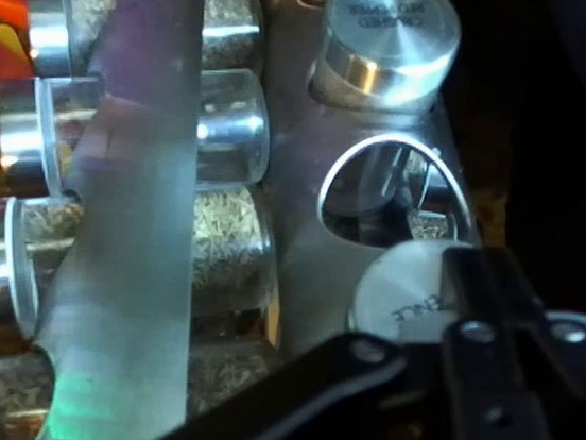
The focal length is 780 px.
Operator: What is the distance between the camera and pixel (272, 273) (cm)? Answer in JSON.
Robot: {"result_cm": 22.4}
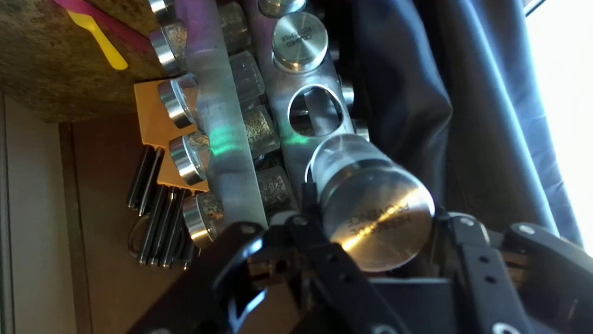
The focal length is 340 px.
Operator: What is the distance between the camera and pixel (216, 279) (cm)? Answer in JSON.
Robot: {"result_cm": 9.2}
